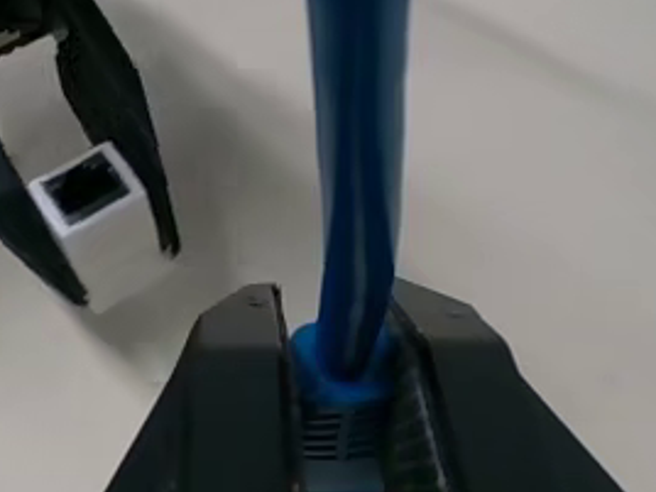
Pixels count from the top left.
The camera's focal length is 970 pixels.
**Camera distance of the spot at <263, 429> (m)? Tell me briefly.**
0.069 metres or so.

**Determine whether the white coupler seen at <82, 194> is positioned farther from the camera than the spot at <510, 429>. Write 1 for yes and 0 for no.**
1

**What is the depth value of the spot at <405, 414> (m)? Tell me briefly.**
Close to 0.078 metres.

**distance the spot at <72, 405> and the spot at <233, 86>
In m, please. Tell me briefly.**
Straight line: 0.105 metres.

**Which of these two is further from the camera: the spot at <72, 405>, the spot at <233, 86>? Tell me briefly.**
The spot at <233, 86> is farther.

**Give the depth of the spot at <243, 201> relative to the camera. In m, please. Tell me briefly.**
Estimated at 0.240 metres.

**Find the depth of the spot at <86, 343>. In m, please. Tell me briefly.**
Roughly 0.217 metres.

